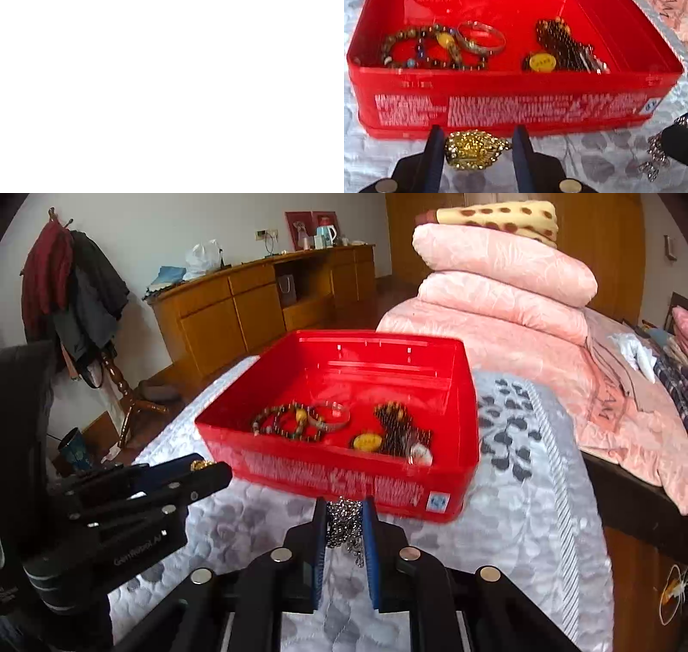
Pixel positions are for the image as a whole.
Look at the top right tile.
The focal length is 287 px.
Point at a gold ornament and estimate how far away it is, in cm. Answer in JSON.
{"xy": [474, 149], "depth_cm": 11.5}
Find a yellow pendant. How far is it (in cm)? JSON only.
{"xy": [542, 63], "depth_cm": 25.4}
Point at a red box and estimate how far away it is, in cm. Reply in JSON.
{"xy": [510, 106], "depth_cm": 17.3}
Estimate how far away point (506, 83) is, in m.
0.158
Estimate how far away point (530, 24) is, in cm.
31.0
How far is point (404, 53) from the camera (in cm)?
24.7
